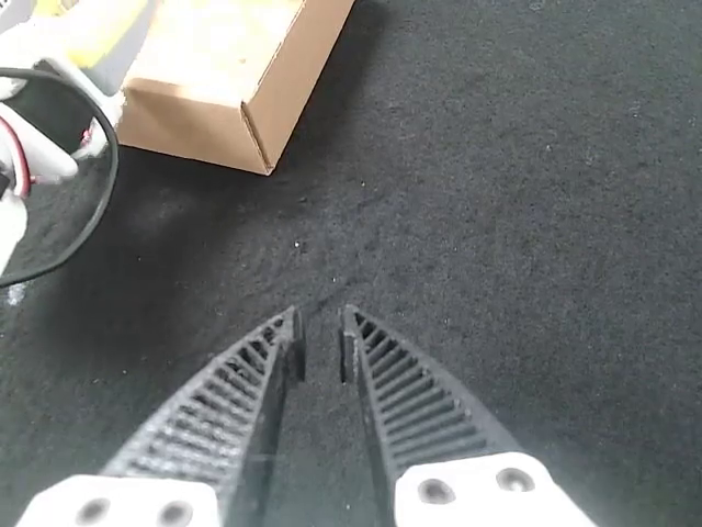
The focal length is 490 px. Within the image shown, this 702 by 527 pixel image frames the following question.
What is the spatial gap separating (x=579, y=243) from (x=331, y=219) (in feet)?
0.385

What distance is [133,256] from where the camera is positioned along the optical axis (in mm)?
257

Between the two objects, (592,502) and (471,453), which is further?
(592,502)

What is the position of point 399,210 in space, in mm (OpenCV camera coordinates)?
(20, -27, 247)

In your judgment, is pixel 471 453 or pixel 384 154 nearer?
pixel 471 453

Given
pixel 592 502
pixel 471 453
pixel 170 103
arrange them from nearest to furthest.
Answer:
pixel 471 453 < pixel 592 502 < pixel 170 103

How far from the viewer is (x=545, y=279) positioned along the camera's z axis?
21.9 centimetres

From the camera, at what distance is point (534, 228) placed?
23.2 cm

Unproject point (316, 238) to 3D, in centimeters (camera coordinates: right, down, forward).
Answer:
(-2.2, -1.2, 24.6)

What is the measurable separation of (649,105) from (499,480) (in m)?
0.247

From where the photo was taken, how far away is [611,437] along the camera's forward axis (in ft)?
0.610

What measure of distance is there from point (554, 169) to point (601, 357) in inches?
3.81

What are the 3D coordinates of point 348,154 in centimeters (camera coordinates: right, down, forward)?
(-0.6, -5.9, 26.8)

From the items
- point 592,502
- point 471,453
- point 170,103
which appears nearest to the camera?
point 471,453

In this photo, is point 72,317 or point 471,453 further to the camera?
point 72,317

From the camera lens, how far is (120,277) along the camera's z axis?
25.2 centimetres

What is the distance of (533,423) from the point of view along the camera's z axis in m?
0.193

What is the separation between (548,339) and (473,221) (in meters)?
0.066

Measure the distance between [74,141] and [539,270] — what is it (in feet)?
0.714

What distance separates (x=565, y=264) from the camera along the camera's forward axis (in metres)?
0.221

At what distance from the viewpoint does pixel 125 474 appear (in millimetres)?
84

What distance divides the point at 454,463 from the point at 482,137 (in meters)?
0.211

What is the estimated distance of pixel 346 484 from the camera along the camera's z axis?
0.632 ft
